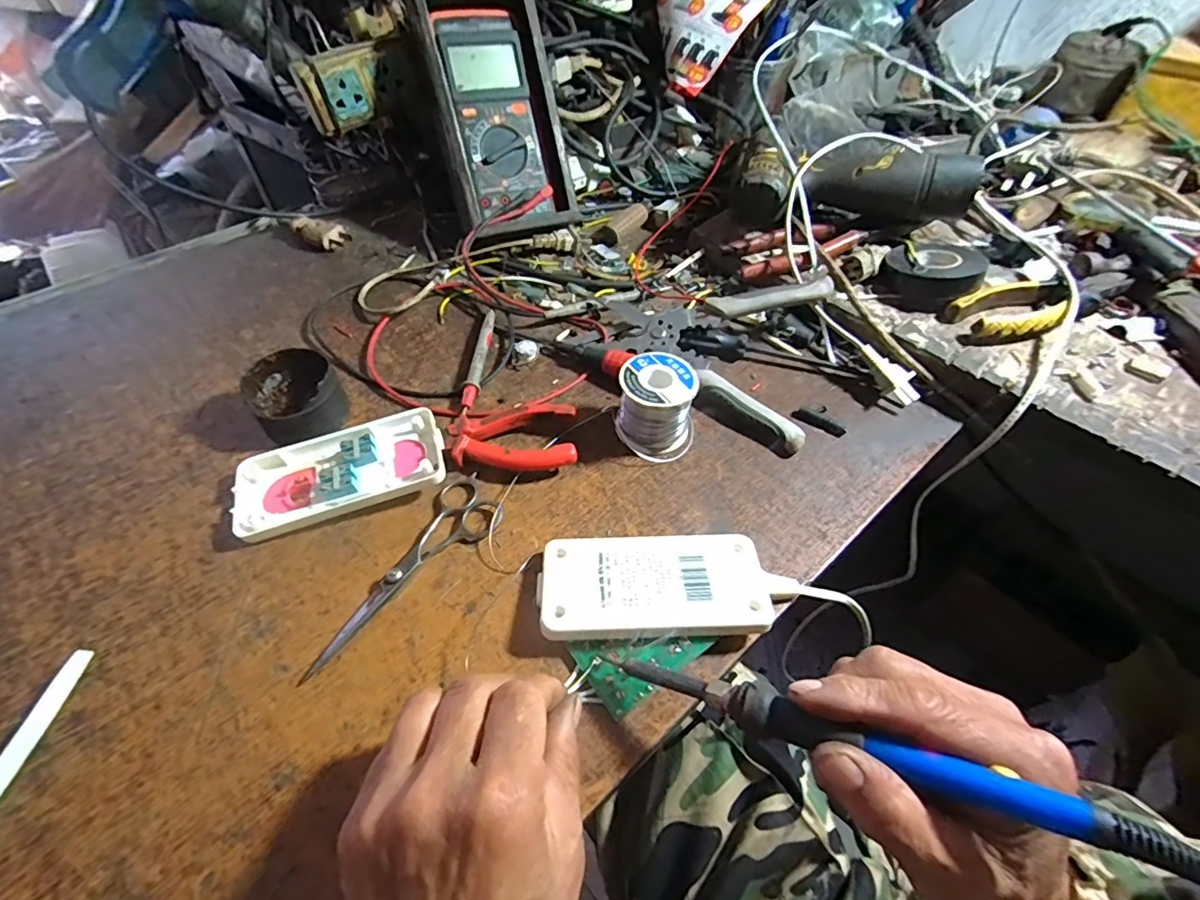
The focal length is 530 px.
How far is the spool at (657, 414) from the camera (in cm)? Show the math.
Opposite edges: (657, 352), (657, 462)
Actual span ≈ 7.6 cm
Apparent span = 462 - 352 = 110 px
Depth = focal length * actual span / apparent span = 530 * 7.6 / 110 = 36.6 cm
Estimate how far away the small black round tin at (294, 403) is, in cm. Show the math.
Opposite edges: (275, 351), (314, 438)
Actual span ≈ 6.7 cm
Apparent span = sqrt((314 - 275)^2 + (438 - 351)^2) = 95 px
Depth = focal length * actual span / apparent span = 530 * 6.7 / 95 = 37.4 cm
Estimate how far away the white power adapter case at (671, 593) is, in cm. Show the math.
Opposite edges: (537, 591), (769, 583)
Actual span ≈ 13.2 cm
Apparent span = sqrt((769 - 537)^2 + (591 - 583)^2) = 232 px
Depth = focal length * actual span / apparent span = 530 * 13.2 / 232 = 30.2 cm
